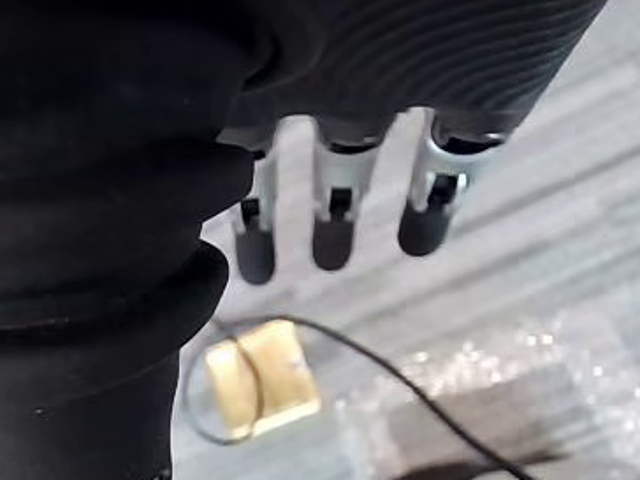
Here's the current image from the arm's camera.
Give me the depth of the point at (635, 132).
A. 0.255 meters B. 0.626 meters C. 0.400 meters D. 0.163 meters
B
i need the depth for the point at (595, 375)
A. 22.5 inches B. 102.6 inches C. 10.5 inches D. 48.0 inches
A
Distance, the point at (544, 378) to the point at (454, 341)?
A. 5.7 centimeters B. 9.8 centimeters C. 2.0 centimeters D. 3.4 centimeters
B
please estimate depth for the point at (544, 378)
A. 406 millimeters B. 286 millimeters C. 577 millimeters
C
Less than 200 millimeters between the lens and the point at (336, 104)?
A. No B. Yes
B
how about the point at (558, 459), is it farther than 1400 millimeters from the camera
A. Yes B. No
B
